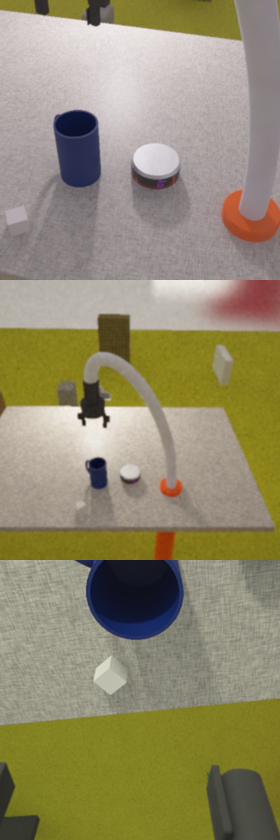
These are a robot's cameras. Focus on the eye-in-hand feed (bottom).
Is the separation between the cube and the tool tip below 150mm? True or false?
false
